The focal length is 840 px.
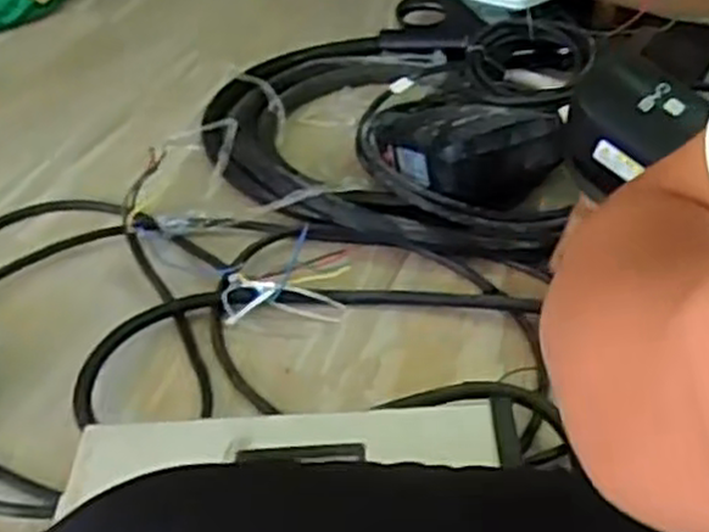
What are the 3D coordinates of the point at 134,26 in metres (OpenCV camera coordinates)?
(-0.446, -0.504, 1.849)

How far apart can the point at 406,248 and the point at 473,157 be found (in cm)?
17.9

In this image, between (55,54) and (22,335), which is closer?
(22,335)

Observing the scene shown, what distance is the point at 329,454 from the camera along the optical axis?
0.847 metres

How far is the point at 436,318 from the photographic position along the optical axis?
119.0 cm

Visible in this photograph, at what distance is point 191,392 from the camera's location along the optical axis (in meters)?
1.125

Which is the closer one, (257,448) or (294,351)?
(257,448)

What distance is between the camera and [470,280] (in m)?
1.254

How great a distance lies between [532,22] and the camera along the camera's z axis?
1.656 m

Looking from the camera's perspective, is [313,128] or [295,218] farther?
[313,128]

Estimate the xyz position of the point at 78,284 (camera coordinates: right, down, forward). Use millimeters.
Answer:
(-371, 22, 1263)

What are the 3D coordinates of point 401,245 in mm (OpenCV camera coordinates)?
(76, -33, 1305)

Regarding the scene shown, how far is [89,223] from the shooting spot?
55.79 inches

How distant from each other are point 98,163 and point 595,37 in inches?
38.36

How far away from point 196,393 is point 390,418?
0.350 metres

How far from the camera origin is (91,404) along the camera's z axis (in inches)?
42.50

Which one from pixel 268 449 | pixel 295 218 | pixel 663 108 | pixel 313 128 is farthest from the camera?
pixel 313 128

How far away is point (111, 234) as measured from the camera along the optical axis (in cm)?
134.6

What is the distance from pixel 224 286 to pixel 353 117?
56.8cm

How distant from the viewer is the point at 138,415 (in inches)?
42.68

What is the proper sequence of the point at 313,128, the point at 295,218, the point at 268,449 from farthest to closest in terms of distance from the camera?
the point at 313,128 > the point at 295,218 > the point at 268,449

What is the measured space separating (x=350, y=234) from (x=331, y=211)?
48 millimetres

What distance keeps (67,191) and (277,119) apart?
0.380m
